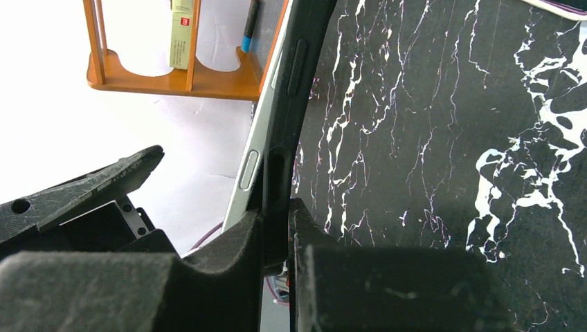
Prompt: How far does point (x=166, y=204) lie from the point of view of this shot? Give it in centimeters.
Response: Roughly 71.4 cm.

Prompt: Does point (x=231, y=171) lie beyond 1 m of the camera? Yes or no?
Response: no

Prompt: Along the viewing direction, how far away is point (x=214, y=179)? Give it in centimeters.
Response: Close to 74.5 cm.

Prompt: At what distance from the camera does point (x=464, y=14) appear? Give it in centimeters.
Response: Somewhere near 22.7 cm.

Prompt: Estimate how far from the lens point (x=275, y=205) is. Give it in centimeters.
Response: It's about 11.7 cm away.

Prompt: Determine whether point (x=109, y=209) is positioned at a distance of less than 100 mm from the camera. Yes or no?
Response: no

